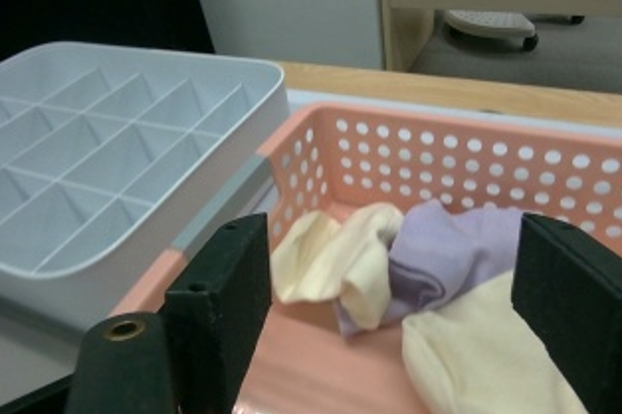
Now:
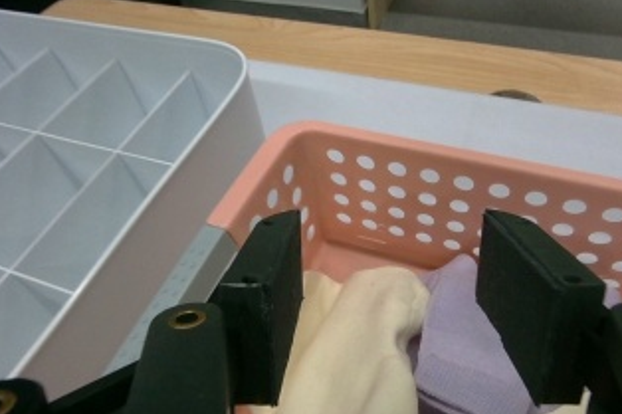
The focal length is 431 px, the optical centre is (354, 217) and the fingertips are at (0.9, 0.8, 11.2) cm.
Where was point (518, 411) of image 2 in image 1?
[459, 273]
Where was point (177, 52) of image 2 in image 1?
[234, 71]
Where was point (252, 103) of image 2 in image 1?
[285, 101]
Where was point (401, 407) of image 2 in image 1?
[376, 261]
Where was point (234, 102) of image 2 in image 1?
[274, 95]
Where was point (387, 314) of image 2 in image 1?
[372, 222]
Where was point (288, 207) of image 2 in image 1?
[308, 159]
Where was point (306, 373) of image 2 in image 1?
[315, 266]
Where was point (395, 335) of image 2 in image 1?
[377, 232]
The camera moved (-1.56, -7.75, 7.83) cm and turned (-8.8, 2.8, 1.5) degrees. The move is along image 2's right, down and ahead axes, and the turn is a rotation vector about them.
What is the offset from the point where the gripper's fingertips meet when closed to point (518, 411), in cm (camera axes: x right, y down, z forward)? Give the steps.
In image 1: (459, 273)
Lens distortion: small
Without the rotation = (459, 273) rotated by (8.8, -2.8, -1.5) degrees = (437, 204)
Disparity in y = 204 − 411 = -207 px
Pixels from centre = 204 − 217 = -13 px
Depth = (focal length × move down − pixels from centre × move ahead) / disparity = (431 × (-7.75) − (-13) × 7.83) / (-207) = (-3340.25 − (-101.79)) / (-207) = -3238.46 / (-207) = 15.6 cm
Right of the camera = (x − centre x) × depth / focal length = (518 − 354) × 15.6 / 431 = 5.9 cm
Down from the camera = (y − centre y) × depth / focal length = (411 − 217) × 15.6 / 431 = 7.0 cm
From the fingertips = (right, down, depth) − fingertips = (5.9, 7.0, 15.6) − (0.9, 0.8, 11.2) = (5.0, 6.2, 4.4) cm
Would the fingertips close on that exact spot? no
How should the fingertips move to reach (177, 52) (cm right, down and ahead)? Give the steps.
In image 1: (234, 71)
Lens distortion: small
Without the rotation = (234, 71) rotated by (8.8, -2.8, -1.5) degrees = (197, -7)
Disparity in y = -7 − 52 = -59 px
Pixels from centre = -7 − 217 = -224 px
Depth = (focal length × move down − pixels from centre × move ahead) / disparity = (431 × (-7.75) − (-224) × 7.83) / (-59) = (-3340.25 − (-1753.92)) / (-59) = -1586.33 / (-59) = 26.9 cm
Right of the camera = (x − centre x) × depth / focal length = (177 − 354) × 26.9 / 431 = -11.0 cm
Down from the camera = (y − centre y) × depth / focal length = (52 − 217) × 26.9 / 431 = -10.3 cm
From the fingertips = (right, down, depth) − fingertips = (-11.0, -10.3, 26.9) − (0.9, 0.8, 11.2) = (-11.9, -11.1, 15.7) cm
Would the fingertips close on that exact spot? no
